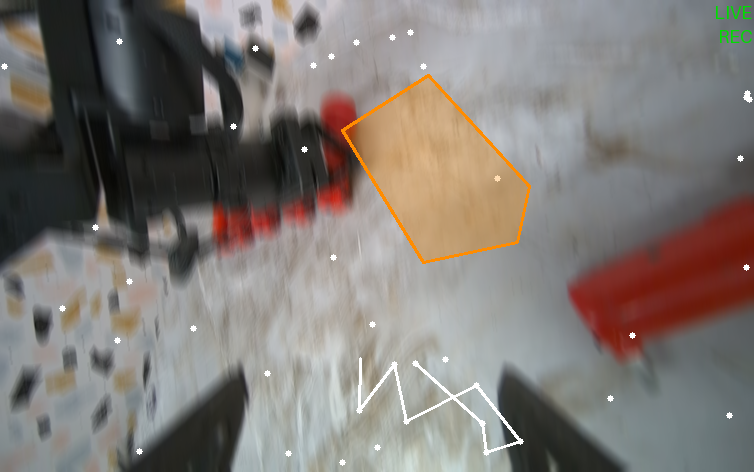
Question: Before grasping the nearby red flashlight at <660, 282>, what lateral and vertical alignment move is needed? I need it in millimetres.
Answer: 131 millimeters right and 16 millimeters up

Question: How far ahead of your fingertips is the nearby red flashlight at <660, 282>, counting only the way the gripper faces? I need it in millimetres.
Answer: approximately 37 millimeters

